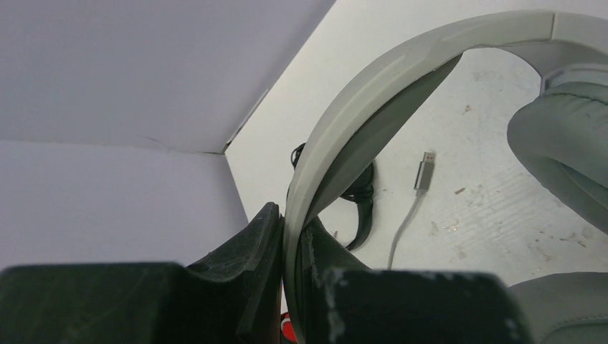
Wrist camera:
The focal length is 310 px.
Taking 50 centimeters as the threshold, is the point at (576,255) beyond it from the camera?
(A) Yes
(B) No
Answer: B
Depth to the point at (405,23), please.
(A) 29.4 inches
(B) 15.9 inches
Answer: B
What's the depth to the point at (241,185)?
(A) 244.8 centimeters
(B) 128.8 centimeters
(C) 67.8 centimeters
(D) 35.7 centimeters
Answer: C
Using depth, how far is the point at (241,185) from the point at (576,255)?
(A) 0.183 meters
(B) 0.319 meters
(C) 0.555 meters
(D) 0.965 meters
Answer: C
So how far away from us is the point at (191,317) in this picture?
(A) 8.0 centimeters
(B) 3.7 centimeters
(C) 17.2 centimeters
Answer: B
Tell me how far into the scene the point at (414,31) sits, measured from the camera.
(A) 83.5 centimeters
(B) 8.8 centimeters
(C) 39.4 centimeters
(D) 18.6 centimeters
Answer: C
